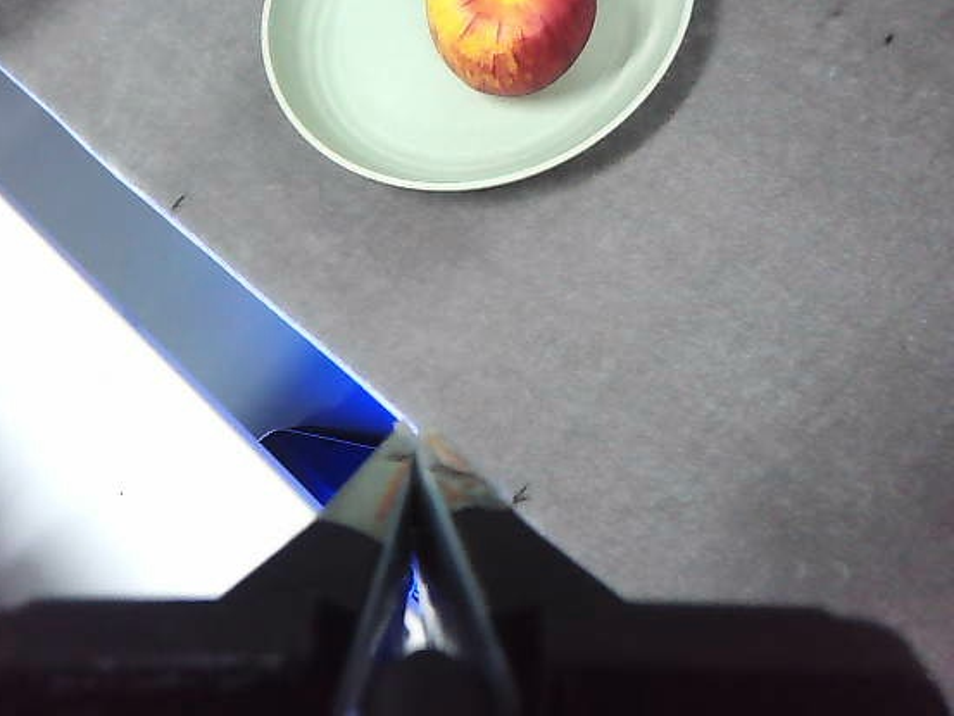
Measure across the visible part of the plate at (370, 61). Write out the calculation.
True span ≈ 19.5 cm
Opposite edges: (261, 39), (682, 39)
Span in the image = 682 - 261 = 421 px
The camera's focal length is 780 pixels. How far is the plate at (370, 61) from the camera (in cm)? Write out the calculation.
Depth = focal length * true span / span in the image = 780 * 19.5 / 421 = 36.1 cm
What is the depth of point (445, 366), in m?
0.33
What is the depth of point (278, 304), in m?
0.36
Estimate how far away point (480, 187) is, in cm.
35.5
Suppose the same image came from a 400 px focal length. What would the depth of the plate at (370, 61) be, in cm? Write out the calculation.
Depth = focal length * true span / span in the image = 400 * 19.5 / 421 = 18.5 cm
